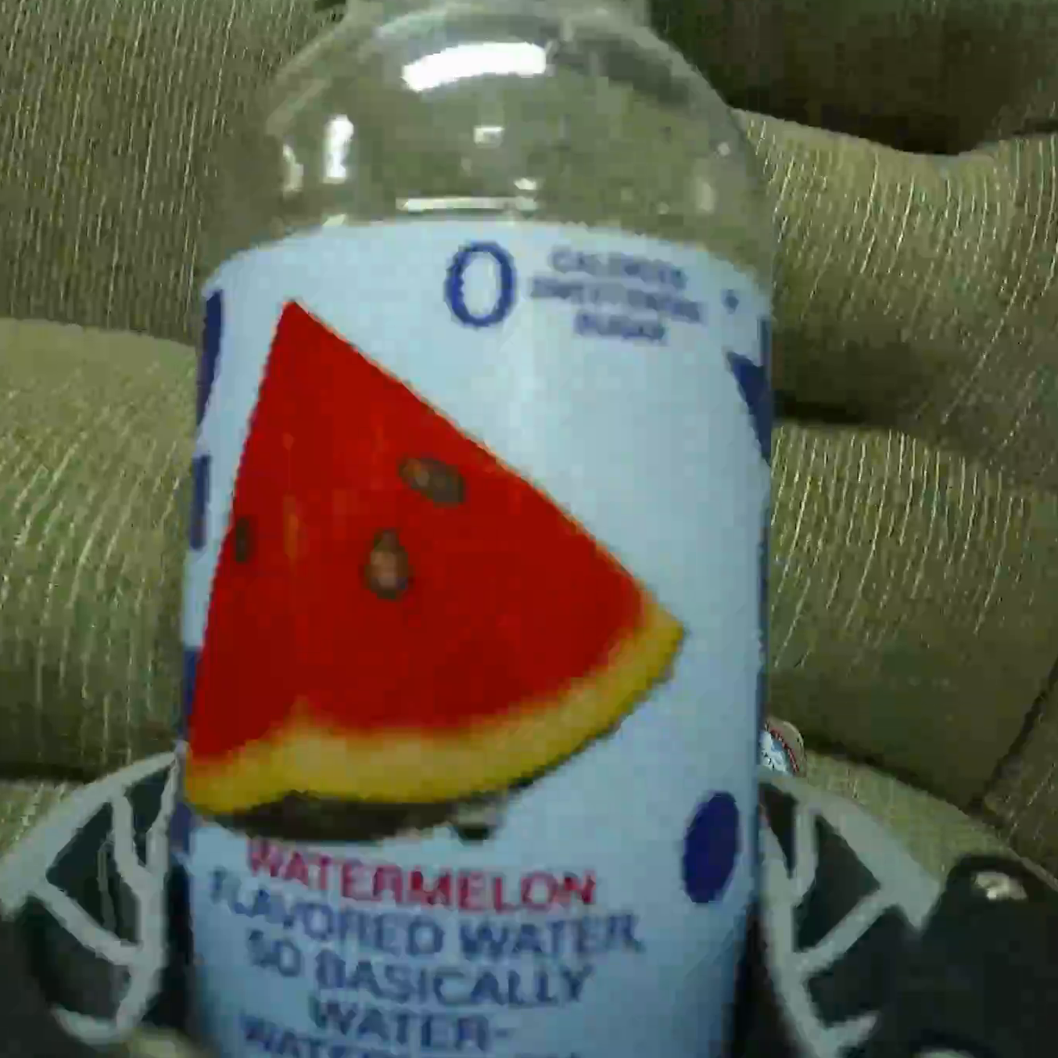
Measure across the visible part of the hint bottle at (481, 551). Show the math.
True span ≈ 5.7 cm
Edge pixels: (191, 542), (763, 560)
Span in the image = √((763 − 191)² + (560 − 542)²) = 572 px
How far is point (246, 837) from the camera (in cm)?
6.7
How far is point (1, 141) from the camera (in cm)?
54.7
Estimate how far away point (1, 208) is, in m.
0.558
